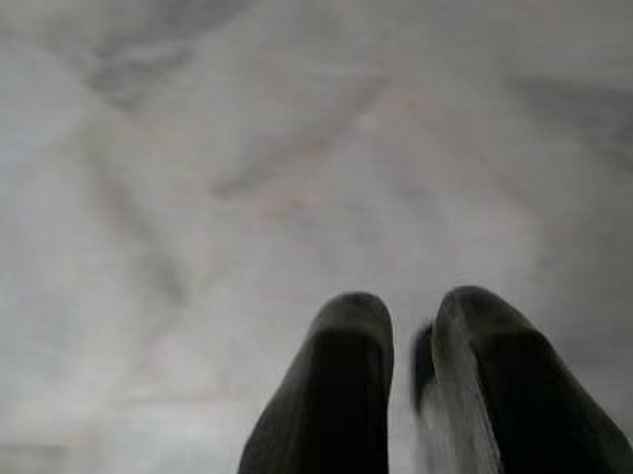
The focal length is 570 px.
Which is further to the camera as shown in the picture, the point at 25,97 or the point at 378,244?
the point at 25,97

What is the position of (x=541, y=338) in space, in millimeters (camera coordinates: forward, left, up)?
(73, -30, -13)

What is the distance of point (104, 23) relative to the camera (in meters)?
0.812

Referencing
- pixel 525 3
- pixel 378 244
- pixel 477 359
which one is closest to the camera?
pixel 477 359

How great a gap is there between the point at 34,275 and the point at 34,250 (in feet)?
0.111

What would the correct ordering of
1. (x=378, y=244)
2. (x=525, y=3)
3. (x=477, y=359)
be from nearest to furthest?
(x=477, y=359)
(x=378, y=244)
(x=525, y=3)

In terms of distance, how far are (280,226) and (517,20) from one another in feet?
1.371

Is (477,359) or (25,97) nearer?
(477,359)

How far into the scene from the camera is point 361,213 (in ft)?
2.198

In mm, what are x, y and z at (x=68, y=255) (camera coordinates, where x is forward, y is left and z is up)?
(771, 320, -26)

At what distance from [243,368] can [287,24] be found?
0.439 meters

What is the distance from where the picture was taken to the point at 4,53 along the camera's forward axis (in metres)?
0.840

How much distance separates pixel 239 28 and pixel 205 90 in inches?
3.65

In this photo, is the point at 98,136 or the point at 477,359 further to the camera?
the point at 98,136

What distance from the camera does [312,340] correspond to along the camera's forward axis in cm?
7.9

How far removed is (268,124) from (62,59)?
1.041ft

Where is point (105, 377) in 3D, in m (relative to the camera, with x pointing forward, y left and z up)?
(0.726, 0.261, -0.176)

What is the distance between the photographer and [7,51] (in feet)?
2.755

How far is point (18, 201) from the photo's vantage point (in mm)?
809

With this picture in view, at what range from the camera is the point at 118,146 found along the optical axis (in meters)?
0.779

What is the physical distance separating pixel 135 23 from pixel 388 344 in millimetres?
818

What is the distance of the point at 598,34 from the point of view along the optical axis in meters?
0.749

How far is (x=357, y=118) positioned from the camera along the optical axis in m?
0.707
